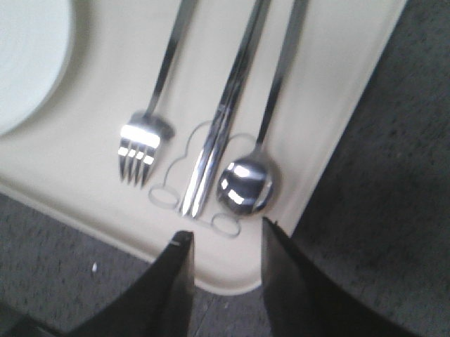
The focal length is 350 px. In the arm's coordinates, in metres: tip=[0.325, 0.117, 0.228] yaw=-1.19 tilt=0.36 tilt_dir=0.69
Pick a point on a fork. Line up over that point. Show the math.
Fork: at (143, 135)
Where the gripper would land: (249, 206)
Offset right in the picture ≈ -0.070 m
Offset up in the picture ≈ 0.048 m
Picture right, in the arm's axes = (cos(yaw), sin(yaw)) = (cos(-1.19), sin(-1.19)) = (0.372, -0.928)
Picture up, in the arm's axes = (-sin(yaw), cos(yaw)) = (0.928, 0.372)
Move = offset right × picture right + offset up × picture up = -0.070 × (0.372, -0.928) + 0.048 × (0.928, 0.372) = (0.019, 0.083) m
Target = tip + move = (0.325, 0.117) + (0.019, 0.083) = (0.344, 0.200) m
Length of the move = √(0.019² + 0.083²) = 0.085 m
Already lined up (within 0.02 m)? 0.085 ≥ 0.02, so no
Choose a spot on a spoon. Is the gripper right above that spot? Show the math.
Spoon: at (247, 182)
Where the gripper would land: (249, 206)
Offset right in the picture ≈ 0.000 m
Offset up in the picture ≈ 0.015 m
Picture right, in the arm's axes = (cos(yaw), sin(yaw)) = (cos(-1.19), sin(-1.19)) = (0.372, -0.928)
Picture up, in the arm's axes = (-sin(yaw), cos(yaw)) = (0.928, 0.372)
Move = offset right × picture right + offset up × picture up = 0.000 × (0.372, -0.928) + 0.015 × (0.928, 0.372) = (0.014, 0.006) m
Target = tip + move = (0.325, 0.117) + (0.014, 0.006) = (0.339, 0.123) m
Length of the move = √(0.014² + 0.006²) = 0.015 m
Lined up (within 0.02 m)? 0.015 < 0.02, so yes
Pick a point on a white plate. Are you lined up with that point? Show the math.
White plate: at (35, 27)
Where the gripper would land: (249, 206)
Offset right in the picture ≈ -0.141 m
Offset up in the picture ≈ 0.122 m
Picture right, in the arm's axes = (cos(yaw), sin(yaw)) = (cos(-1.19), sin(-1.19)) = (0.372, -0.928)
Picture up, in the arm's axes = (-sin(yaw), cos(yaw)) = (0.928, 0.372)
Move = offset right × picture right + offset up × picture up = -0.141 × (0.372, -0.928) + 0.122 × (0.928, 0.372) = (0.061, 0.176) m
Target = tip + move = (0.325, 0.117) + (0.061, 0.176) = (0.386, 0.293) m
Length of the move = √(0.061² + 0.176²) = 0.186 m
Lined up (within 0.02 m)? 0.186 ≥ 0.02, so no
